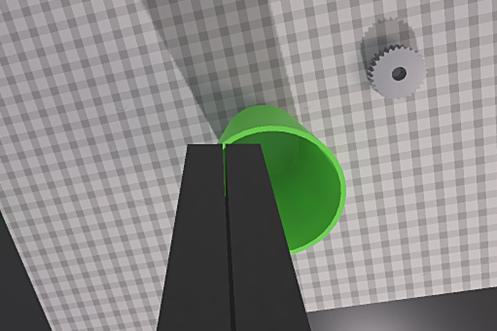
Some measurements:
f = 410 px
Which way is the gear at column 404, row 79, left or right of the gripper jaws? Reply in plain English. Relative to the gripper, the gear at column 404, row 79 is on the right.
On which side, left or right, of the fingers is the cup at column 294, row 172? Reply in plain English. The cup at column 294, row 172 is positioned to the gripper's right.
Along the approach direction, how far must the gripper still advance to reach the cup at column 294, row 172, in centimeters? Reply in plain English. The forward distance from the fingertips along the approach axis to the cup at column 294, row 172 is 17.4 centimeters.
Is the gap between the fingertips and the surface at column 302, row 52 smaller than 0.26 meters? Yes.
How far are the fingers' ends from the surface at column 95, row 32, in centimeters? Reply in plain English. The separation between the fingertips and the surface at column 95, row 32 measures 21.7 centimeters.
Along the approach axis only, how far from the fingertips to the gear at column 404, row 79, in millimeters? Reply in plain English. Moving straight along its axis, the tool tip reaches the level of the gear at column 404, row 79 after 175 millimeters.
